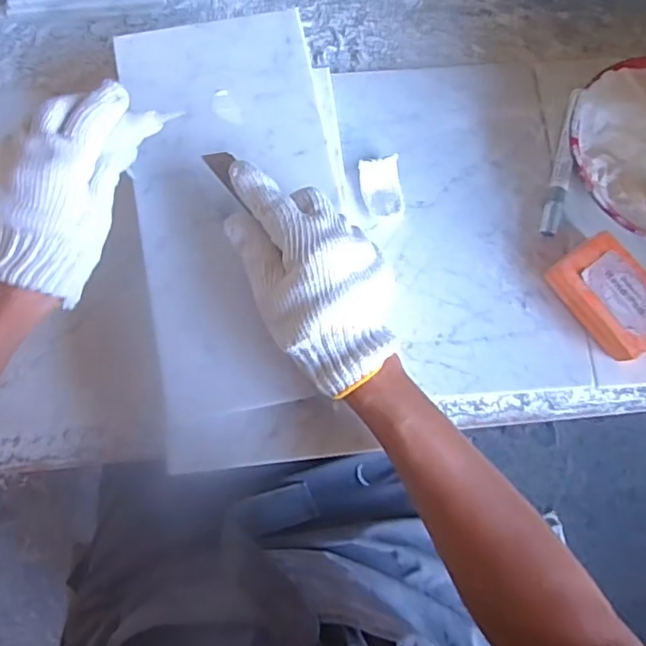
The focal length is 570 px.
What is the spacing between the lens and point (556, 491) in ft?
4.072

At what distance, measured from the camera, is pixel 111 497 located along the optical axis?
566mm

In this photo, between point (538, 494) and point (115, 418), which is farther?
point (538, 494)

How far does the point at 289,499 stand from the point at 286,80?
0.355 metres

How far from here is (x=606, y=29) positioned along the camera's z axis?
56.5cm

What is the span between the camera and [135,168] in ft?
1.338

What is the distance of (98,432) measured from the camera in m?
0.471

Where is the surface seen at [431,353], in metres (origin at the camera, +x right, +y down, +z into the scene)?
(0.090, 0.022, 0.502)

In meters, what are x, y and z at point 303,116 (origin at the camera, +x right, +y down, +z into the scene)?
(-0.016, -0.162, 0.428)

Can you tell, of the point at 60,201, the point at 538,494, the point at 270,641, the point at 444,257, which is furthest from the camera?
the point at 538,494

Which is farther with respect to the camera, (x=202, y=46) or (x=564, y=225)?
(x=564, y=225)

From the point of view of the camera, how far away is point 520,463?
1222 mm

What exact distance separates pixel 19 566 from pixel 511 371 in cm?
114.4

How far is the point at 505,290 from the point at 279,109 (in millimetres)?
246

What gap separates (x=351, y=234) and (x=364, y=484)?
27.9cm

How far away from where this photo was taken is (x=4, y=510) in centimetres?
119.3

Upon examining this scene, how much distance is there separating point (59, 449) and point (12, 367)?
0.077 metres

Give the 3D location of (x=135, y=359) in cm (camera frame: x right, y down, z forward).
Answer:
(-15.8, 2.8, 47.4)

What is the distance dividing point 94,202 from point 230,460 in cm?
19.9

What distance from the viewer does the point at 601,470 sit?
1259 mm

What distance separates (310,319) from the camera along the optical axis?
0.349 m

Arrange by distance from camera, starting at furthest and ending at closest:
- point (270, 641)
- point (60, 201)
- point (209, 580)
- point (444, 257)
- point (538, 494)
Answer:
1. point (538, 494)
2. point (444, 257)
3. point (209, 580)
4. point (270, 641)
5. point (60, 201)
